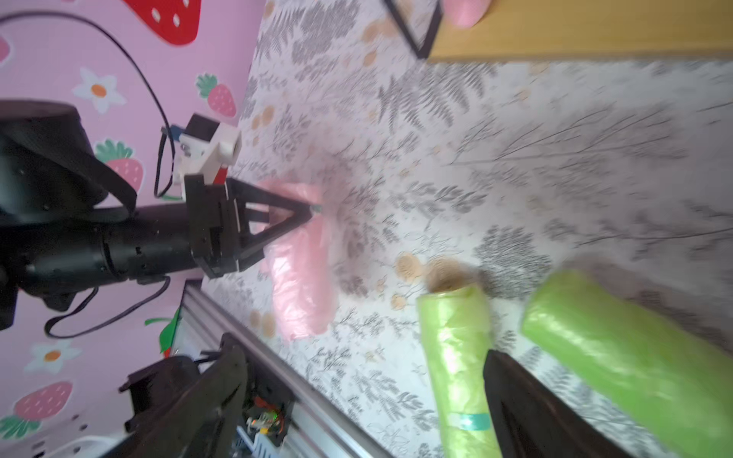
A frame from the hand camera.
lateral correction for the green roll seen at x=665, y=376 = right
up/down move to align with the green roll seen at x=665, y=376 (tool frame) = down by 4.1 centimetres
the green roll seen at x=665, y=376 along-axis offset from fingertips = 2.8 centimetres
